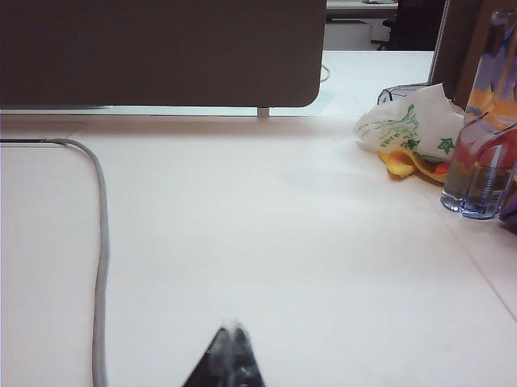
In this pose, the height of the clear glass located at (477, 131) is 0.103 m.
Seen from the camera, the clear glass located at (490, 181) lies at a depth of 0.391 m.
